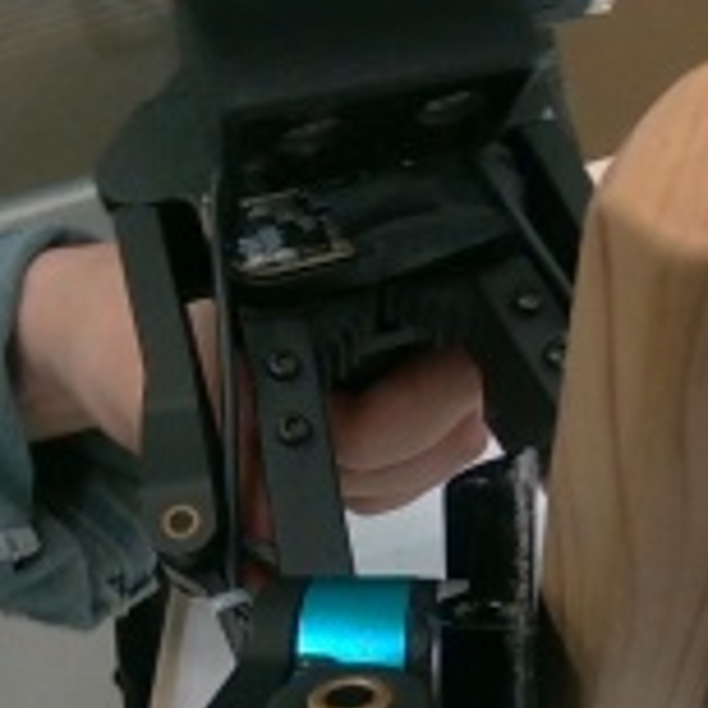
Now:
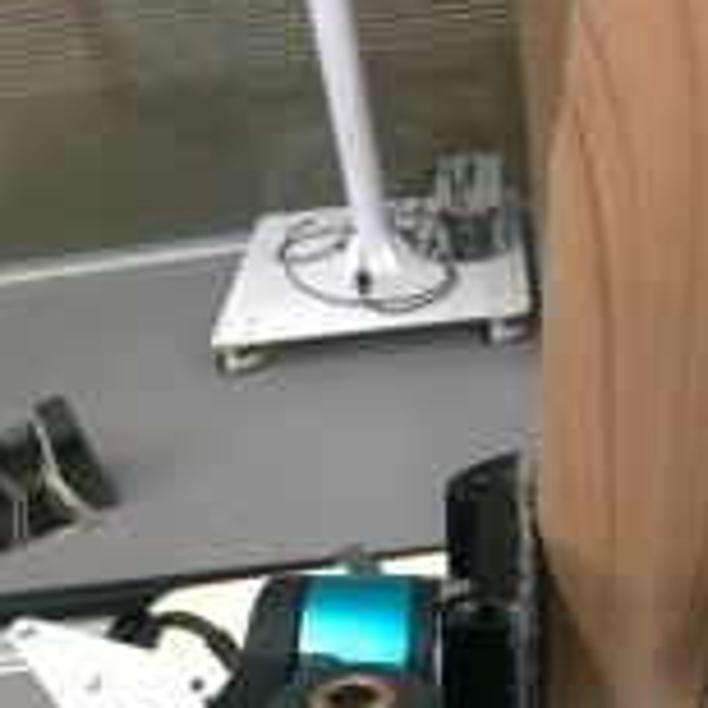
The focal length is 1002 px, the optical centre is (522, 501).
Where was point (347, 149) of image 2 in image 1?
hidden
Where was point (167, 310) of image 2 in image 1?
hidden
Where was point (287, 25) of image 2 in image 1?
out of view
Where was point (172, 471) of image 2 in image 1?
hidden
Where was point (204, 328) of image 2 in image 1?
hidden
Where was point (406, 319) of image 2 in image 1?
hidden
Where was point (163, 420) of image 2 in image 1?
hidden
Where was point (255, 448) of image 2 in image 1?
hidden
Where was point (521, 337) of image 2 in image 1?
hidden
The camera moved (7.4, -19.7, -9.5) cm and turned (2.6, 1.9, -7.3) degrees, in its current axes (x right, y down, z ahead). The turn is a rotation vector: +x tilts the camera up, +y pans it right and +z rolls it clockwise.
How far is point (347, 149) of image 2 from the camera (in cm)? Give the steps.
In image 1: hidden, so can't triangulate
Depth by eye ≈ 206.7 cm
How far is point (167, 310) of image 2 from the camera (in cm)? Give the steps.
In image 1: hidden, so can't triangulate
Depth by eye ≈ 236.1 cm
